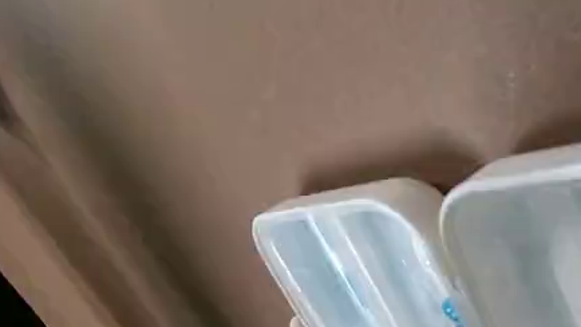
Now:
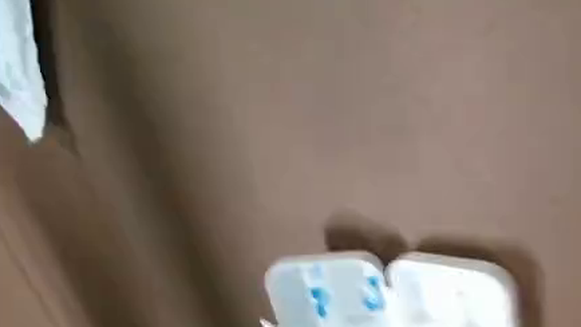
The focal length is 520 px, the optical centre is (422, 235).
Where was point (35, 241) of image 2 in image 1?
[86, 291]
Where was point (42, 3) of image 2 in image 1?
out of view
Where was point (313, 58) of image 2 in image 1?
out of view
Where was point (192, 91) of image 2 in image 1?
out of view
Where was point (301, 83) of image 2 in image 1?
out of view
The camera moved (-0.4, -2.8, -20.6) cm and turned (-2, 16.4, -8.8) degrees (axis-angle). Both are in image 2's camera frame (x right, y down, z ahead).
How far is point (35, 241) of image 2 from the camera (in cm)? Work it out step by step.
Same point in image 1: (86, 291)
Lens distortion: small
With the camera's turn undone = (86, 291) rotated by (2, -16.4, 8.8) degrees = (-186, 206)
Parallax in x = -186 - 35 = -221 px
Pixels from centre = -186 - 422 = -608 px
Depth = (focal length · move right - pixels from centre · move ahead) / parallax = (520 · (-0.4) - (-608) · (-20.6)) / (-221) = (-208 - 12524.8) / (-221) = -12732.8 / (-221) = 57.6 cm
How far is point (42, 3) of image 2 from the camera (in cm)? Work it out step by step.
Same point in image 1: out of view, so can't triangulate
Depth ≈ 36.8 cm
